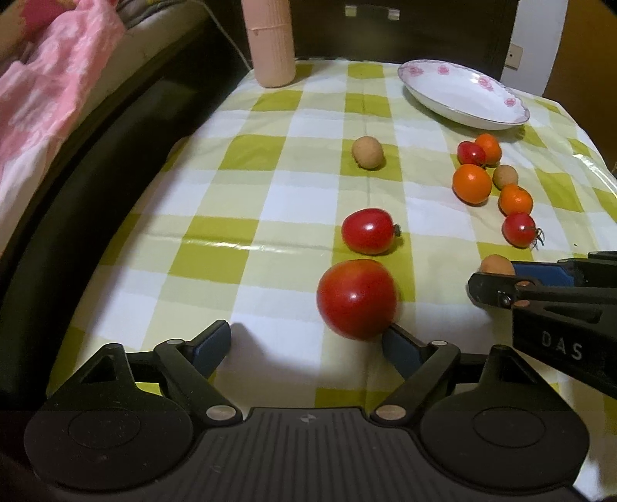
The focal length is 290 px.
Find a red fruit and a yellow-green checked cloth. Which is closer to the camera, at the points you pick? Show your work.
Red fruit: at (356, 292), depth ~ 13.5 cm
Yellow-green checked cloth: at (234, 232), depth ~ 20.8 cm
Comparison: 13.5 < 20.8
Answer: red fruit
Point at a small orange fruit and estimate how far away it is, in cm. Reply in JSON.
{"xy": [472, 184], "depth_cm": 20.3}
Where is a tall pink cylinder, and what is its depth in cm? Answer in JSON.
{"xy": [266, 18], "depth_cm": 25.8}
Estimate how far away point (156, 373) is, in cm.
8.8
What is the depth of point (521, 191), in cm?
19.3
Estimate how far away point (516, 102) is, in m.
0.275
